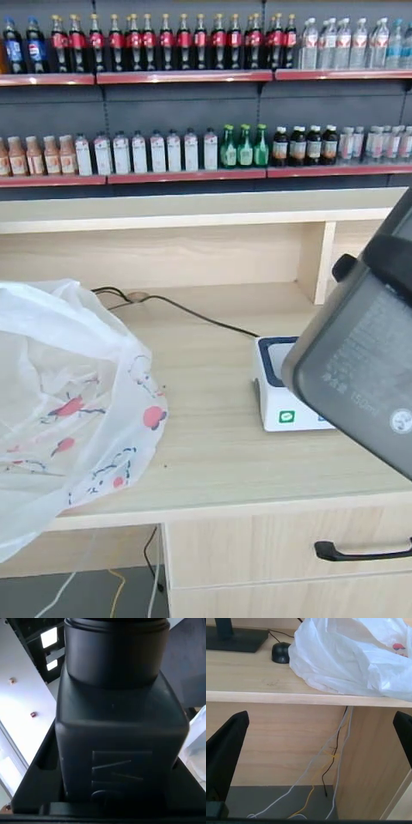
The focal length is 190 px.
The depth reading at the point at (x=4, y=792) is 234.6 centimetres.
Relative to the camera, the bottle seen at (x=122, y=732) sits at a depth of 5.2 centimetres.
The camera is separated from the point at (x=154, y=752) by 5.7 centimetres.
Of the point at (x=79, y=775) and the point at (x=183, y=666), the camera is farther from the point at (x=183, y=666).
